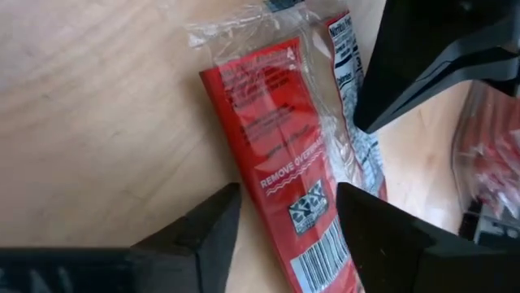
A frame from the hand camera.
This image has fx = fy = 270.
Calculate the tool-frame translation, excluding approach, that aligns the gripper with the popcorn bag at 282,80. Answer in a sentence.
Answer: The alignment correction needed for the popcorn bag at 282,80 in gripper coordinates is 0.002 m left and 0.043 m up.
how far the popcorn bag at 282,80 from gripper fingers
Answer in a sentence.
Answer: The gap between the jaw tips and the popcorn bag at 282,80 is about 0.047 m.
